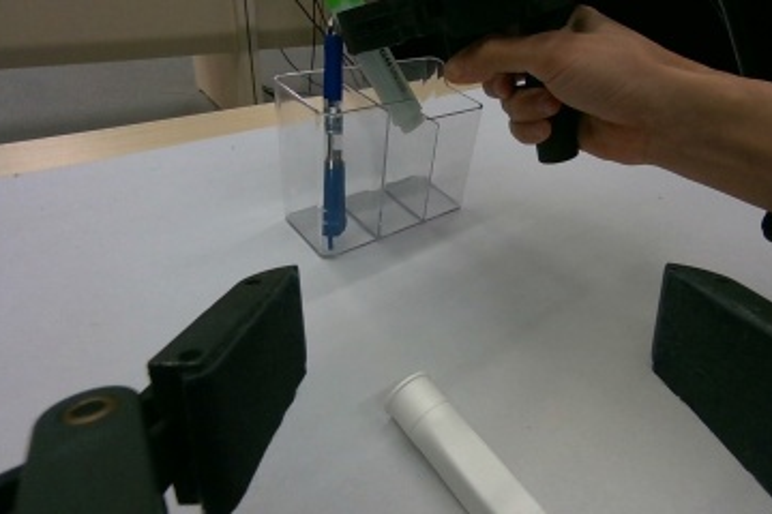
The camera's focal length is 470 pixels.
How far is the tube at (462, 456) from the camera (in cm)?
19.1
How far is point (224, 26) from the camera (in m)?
1.489
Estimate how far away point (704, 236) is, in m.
0.398
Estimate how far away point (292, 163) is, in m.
0.288
